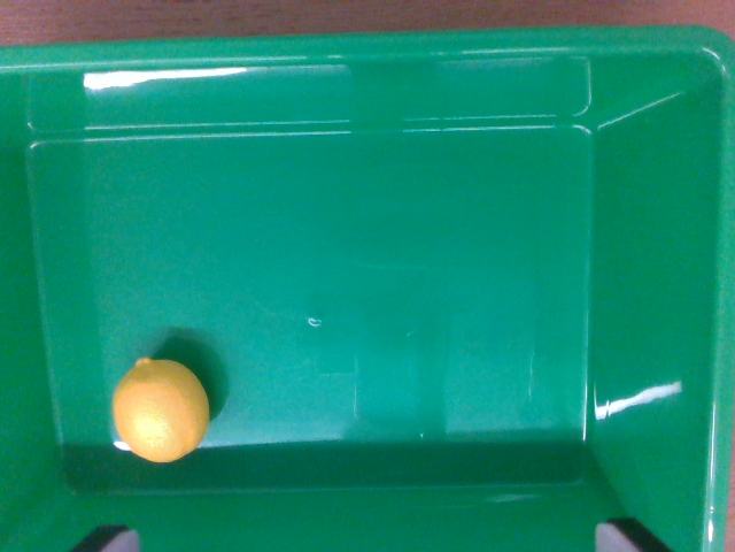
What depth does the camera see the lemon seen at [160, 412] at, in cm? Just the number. 40.3
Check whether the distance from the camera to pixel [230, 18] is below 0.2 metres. No
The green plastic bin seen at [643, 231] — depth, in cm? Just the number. 36.9
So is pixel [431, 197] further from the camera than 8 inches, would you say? Yes
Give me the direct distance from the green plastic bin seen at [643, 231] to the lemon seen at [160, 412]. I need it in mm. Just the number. 283
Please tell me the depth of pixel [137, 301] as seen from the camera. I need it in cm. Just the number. 44.9
